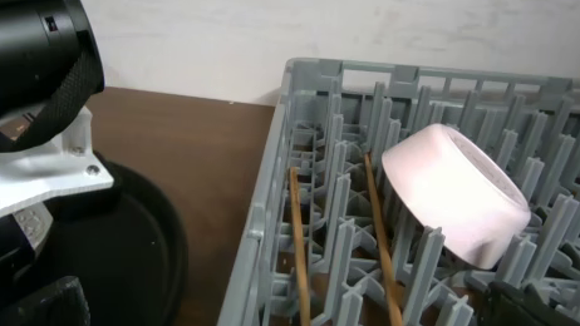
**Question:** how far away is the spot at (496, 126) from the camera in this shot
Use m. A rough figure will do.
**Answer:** 0.52 metres

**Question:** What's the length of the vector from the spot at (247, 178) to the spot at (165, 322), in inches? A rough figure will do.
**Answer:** 9 inches

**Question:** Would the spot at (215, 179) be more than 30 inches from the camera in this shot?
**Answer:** nope

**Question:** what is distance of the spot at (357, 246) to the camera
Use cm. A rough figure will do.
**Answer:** 36 centimetres

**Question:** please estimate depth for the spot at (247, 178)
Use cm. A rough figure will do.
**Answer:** 47 centimetres

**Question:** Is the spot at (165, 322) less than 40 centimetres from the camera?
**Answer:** yep

